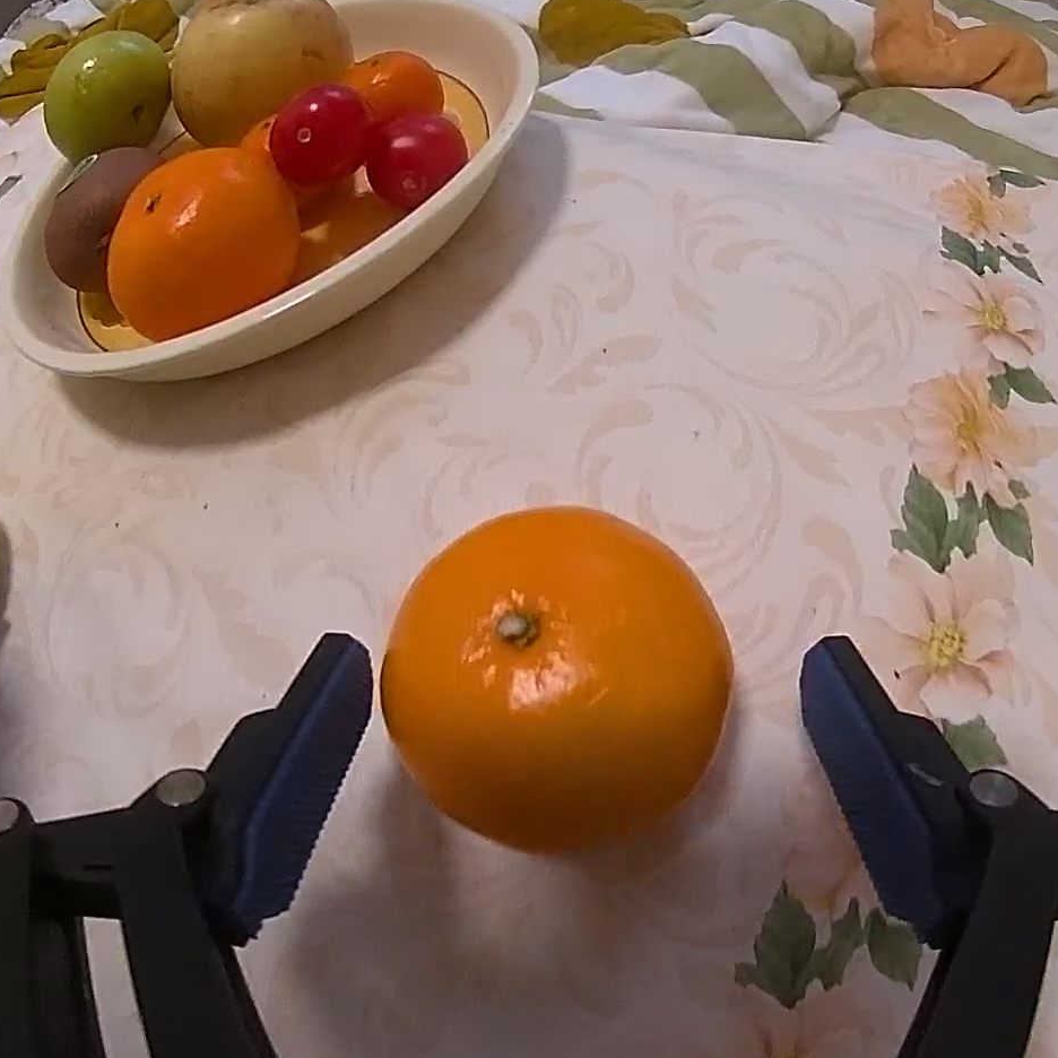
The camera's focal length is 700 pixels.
Prompt: Which direction, right or left, must x grow across the image so that the kiwi gets a larger x than the orange at column 558, row 657?
Response: left

Prompt: From the camera's view, which side of the kiwi should I push, left or right, to slide it away from the orange at column 558, row 657?
Response: right

Prompt: If you index the photo as a matrix with rows counted from the top, does the green apple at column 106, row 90 sit in an earlier row than the orange at column 558, row 657?
Response: yes

Prompt: If a photographer sorted just the orange at column 558, row 657 and the kiwi into near and far layers, would the kiwi go in the foreground or the background?
Response: the background

Prompt: In a per-half count of items, which half's total, left or right, does the green apple add to?
Response: left

Prompt: Suppose the orange at column 558, row 657 and the green apple were aligned directly in front of the lens, one behind the other. Which would be hidden, the green apple or the orange at column 558, row 657?
Response: the green apple

